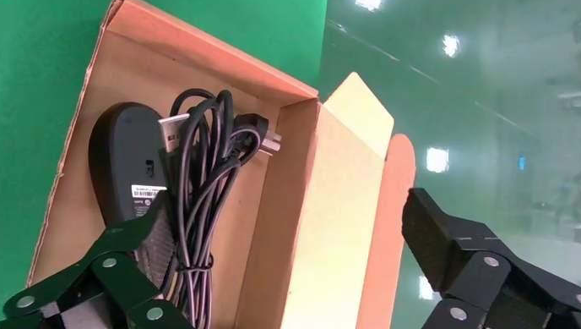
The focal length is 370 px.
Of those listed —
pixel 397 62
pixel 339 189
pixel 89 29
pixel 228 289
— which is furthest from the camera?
pixel 397 62

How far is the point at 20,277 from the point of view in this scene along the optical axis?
222 millimetres

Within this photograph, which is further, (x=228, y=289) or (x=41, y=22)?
(x=228, y=289)

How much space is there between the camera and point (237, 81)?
1.059ft

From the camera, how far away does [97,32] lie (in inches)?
10.45

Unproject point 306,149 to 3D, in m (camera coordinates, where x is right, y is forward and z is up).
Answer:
(0.014, 0.332, 0.013)

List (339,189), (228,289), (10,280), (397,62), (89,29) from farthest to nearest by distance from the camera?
(397,62) → (339,189) → (228,289) → (89,29) → (10,280)

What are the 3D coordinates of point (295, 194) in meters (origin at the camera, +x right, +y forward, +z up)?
(0.004, 0.329, -0.027)

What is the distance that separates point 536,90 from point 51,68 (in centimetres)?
214.9

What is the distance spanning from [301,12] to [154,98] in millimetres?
195

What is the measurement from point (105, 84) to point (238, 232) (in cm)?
16.5

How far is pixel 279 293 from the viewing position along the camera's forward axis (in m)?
0.310

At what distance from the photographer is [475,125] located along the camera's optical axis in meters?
1.689

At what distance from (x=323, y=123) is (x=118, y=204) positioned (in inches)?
7.51

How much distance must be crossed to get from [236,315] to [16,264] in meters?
0.183

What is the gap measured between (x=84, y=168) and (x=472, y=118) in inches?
68.48

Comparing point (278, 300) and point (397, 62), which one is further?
point (397, 62)

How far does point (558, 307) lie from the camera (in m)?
0.095

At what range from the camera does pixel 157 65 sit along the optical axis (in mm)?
288

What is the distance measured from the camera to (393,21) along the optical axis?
5.131 ft

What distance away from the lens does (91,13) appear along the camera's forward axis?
264 millimetres

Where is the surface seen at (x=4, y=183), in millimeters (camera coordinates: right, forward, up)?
(-182, 221, -12)

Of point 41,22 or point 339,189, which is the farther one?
point 339,189
